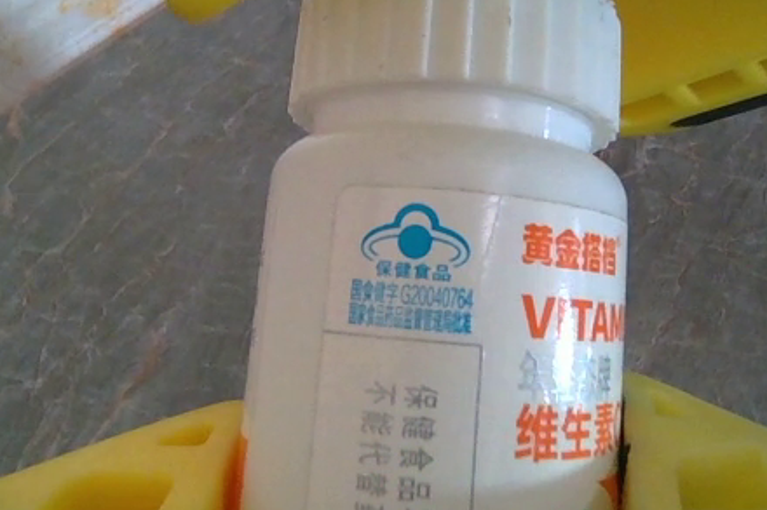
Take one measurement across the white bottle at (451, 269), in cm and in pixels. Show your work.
Real size ≈ 3.9 cm
Edges: (264, 262), (622, 276)
Apparent size = √((622 − 264)² + (276 − 262)²) = 358 px
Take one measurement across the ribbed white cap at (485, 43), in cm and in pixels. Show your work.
Real size ≈ 3.7 cm
Edges: (301, 32), (619, 52)
Apparent size = √((619 − 301)² + (52 − 32)²) = 319 px
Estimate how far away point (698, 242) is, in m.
0.320
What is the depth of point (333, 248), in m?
0.068
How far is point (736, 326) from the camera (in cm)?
29.0
